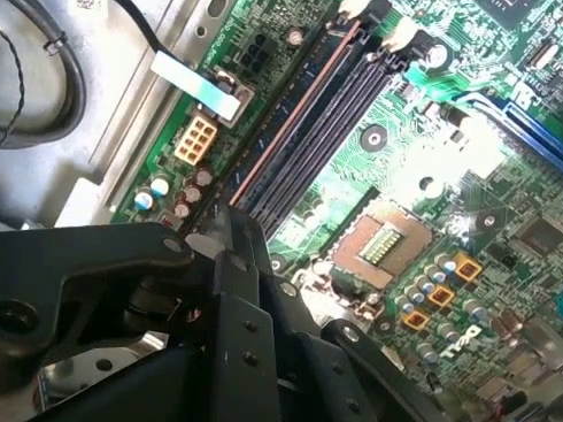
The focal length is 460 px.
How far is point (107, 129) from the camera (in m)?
0.207
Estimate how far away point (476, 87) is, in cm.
18.9
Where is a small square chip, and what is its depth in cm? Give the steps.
Position in the image: (538, 235)
Edge pixels: (530, 248), (550, 224)
Size in the image = √((550 - 530)² + (248 - 224)²) = 31 px
Actual size ≈ 1.5 cm
Depth = focal length × actual size / size in the image = 460 × 1.5 / 31 = 22.3 cm
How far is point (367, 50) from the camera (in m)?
0.175
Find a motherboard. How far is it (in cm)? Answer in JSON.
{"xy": [402, 146], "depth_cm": 20.1}
